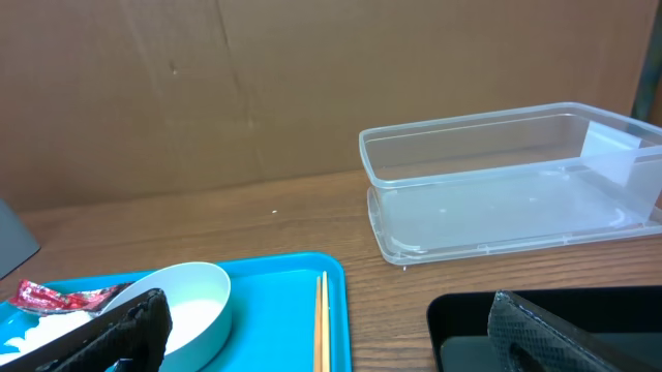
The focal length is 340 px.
sideways alignment to the bowl near (193, 282) (cm):
left by 14
the black tray near (617, 313) lateral offset from the gripper axis (cm):
right by 22
sensor-to-bowl near (193, 282) distance (cm):
36
L/R offset from the jaws to the red wrapper near (37, 300) (cm):
left by 32
the black tray near (617, 313) offset from the jaw tips along pointing direction (cm):
12
the red wrapper near (37, 300) ahead of fingertips along the approach axis (cm):
21
